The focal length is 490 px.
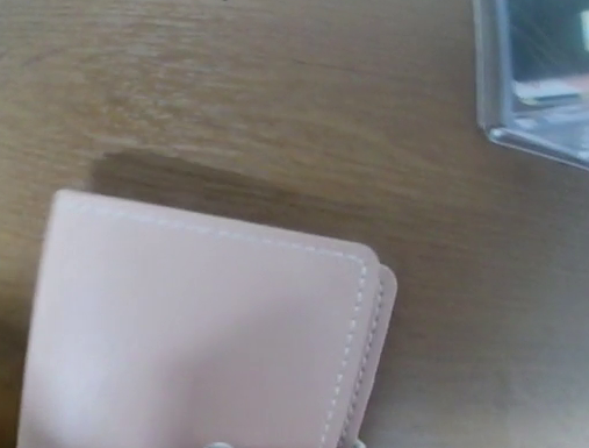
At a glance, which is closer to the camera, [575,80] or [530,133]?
[575,80]

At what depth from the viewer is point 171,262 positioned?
0.10 meters

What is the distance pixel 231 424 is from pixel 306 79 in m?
0.08

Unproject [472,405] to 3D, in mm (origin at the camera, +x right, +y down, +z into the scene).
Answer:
(49, 48, 119)

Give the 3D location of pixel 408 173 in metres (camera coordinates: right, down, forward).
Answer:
(0.028, -0.012, 0.118)

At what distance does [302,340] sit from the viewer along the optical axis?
105 mm

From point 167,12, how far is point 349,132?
55 mm

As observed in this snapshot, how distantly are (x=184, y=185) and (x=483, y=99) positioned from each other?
0.08 metres

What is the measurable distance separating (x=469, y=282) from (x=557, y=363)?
41 millimetres

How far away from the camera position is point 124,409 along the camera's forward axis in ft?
0.33

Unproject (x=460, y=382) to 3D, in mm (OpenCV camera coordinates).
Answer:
(45, 41, 119)

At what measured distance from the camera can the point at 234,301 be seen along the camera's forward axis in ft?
0.34

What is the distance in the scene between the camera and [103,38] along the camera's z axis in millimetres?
113

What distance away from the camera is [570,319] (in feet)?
0.40

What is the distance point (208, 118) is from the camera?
115mm

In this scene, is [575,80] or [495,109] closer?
[575,80]

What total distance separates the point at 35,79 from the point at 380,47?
3.55 inches

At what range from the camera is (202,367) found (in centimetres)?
10.2

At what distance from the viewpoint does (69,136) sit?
11.2 cm

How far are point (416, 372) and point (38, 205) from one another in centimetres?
10.4
